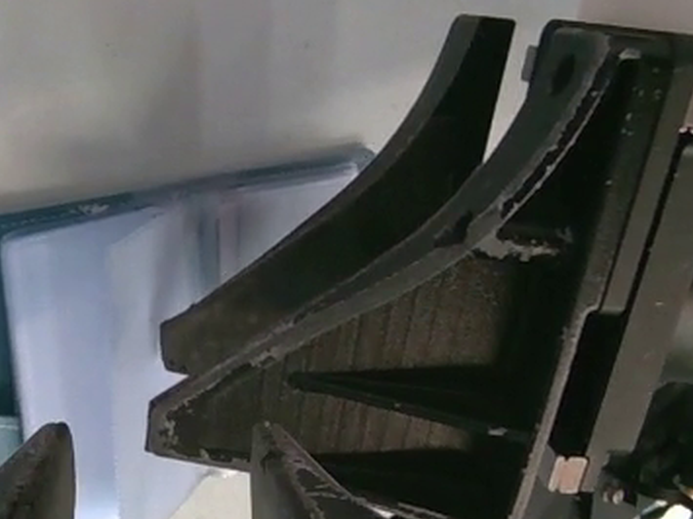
Query: What's the range from the camera to point x=424, y=178? Use centimeters.
Result: 22.7
Query: Report the depth value at point x=455, y=123. Use centimeters.
Result: 22.5
Query: Which has more distance from the camera: point x=405, y=73 or point x=463, y=301?
Result: point x=405, y=73
